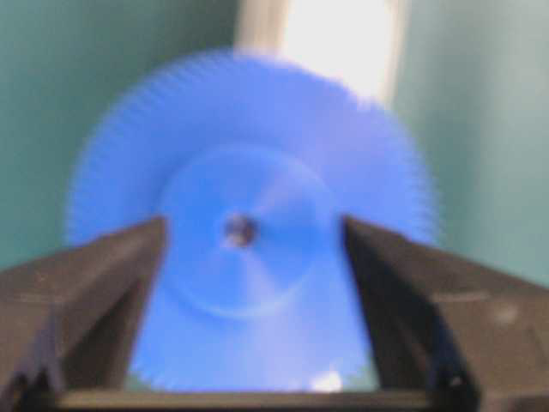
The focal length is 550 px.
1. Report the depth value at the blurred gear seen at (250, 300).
18.1 cm
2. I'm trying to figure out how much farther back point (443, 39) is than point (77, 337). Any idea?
14.7 cm
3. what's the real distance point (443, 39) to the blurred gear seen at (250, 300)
15.3 cm
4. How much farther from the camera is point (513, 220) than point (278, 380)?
5.7 cm
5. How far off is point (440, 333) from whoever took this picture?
9.5 cm
